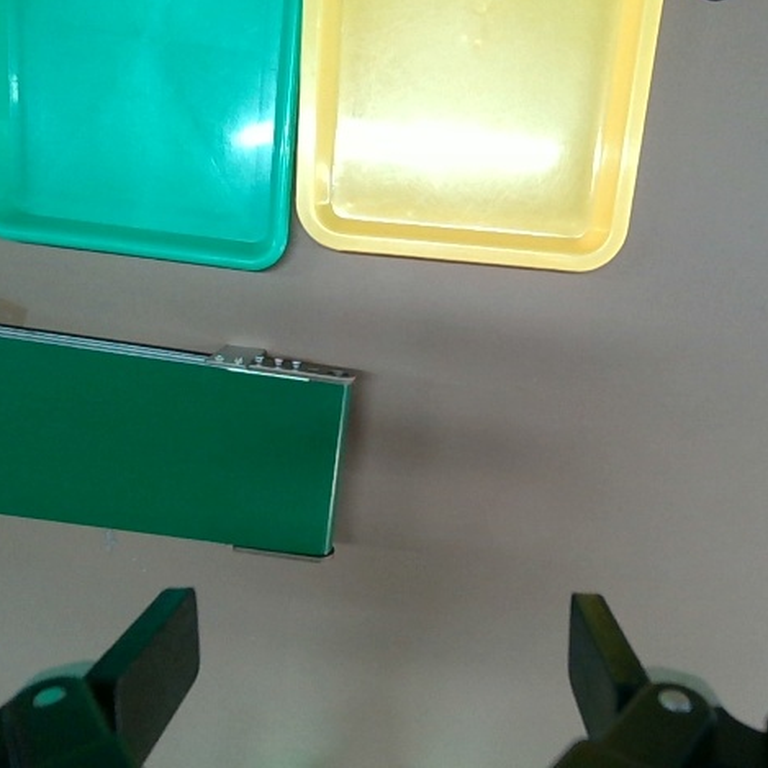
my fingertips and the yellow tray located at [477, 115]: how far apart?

approximately 44 cm

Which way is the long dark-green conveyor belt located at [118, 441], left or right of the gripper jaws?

left

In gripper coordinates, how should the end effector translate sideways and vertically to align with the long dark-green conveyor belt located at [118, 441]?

left: 23 cm and down: 3 cm

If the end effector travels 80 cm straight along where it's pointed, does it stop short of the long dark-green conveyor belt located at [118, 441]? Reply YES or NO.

NO

